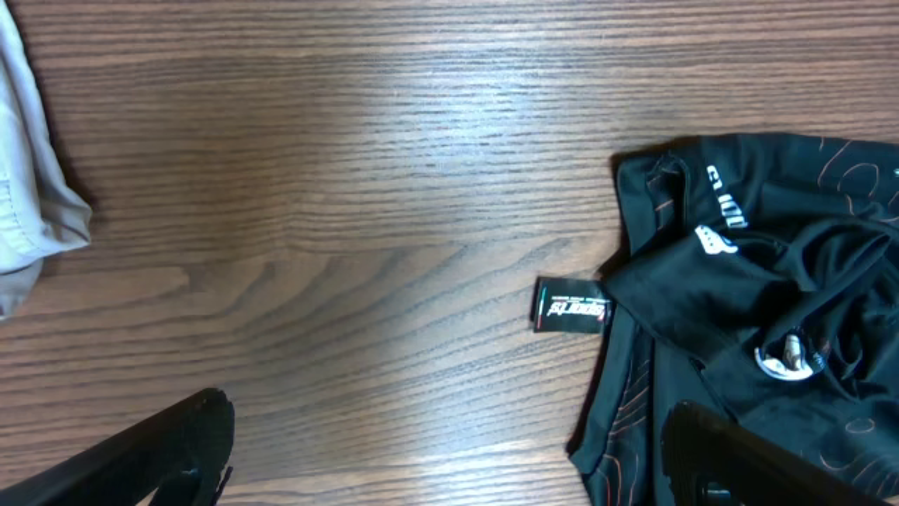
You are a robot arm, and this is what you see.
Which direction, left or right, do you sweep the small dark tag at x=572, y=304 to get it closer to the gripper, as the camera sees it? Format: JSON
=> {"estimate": "left"}
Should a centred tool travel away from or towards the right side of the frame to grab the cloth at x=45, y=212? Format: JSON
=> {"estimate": "away from"}
